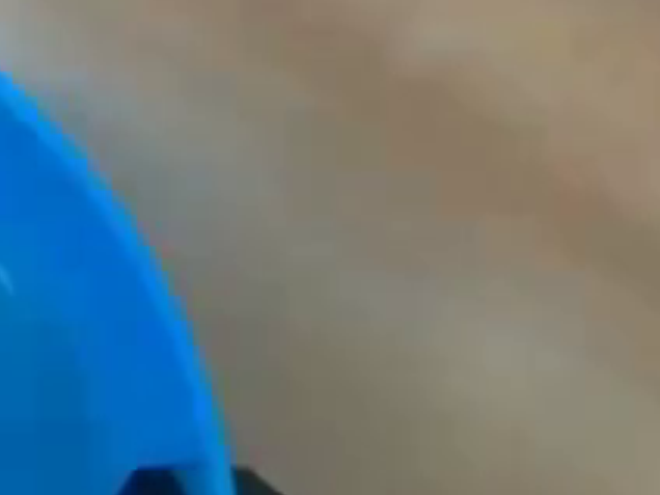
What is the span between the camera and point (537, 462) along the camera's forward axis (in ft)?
0.425

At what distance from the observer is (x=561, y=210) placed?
131 millimetres

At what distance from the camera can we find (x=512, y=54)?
131 mm

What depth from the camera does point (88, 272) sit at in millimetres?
109

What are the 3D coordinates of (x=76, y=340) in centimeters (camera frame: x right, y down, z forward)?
(-3.0, 1.1, 11.8)

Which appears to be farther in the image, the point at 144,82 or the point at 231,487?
the point at 144,82

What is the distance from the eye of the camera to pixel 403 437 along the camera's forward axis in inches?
5.05

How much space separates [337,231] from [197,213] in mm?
18

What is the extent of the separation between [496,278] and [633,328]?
0.056ft

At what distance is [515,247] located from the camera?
0.427 feet

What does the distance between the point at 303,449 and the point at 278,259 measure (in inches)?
0.95

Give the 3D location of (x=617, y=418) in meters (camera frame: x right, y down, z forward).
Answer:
(0.034, 0.021, 0.131)

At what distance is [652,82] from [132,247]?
7.2cm

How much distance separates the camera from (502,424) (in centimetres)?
12.9

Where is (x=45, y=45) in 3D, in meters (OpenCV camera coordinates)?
(-0.036, -0.026, 0.126)

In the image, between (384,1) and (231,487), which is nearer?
(231,487)

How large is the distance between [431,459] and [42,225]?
56 millimetres

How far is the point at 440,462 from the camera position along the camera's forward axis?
0.421ft

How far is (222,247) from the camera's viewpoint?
12.7 cm

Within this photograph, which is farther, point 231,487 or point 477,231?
point 477,231

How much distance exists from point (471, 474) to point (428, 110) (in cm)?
4.5
